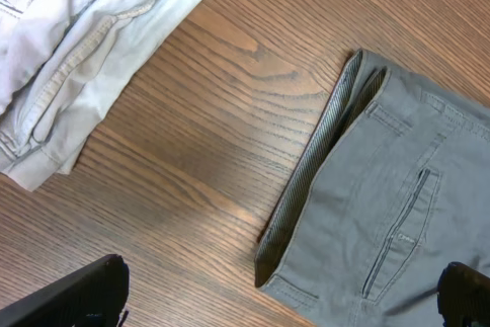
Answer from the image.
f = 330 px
do i go right to grab the grey shorts at pixel (427, 186)? Yes or no? Yes.
how far do the fingers have to go forward to get to the grey shorts at pixel (427, 186)
Answer in inches. Tell me briefly. Around 8.0 in forward.
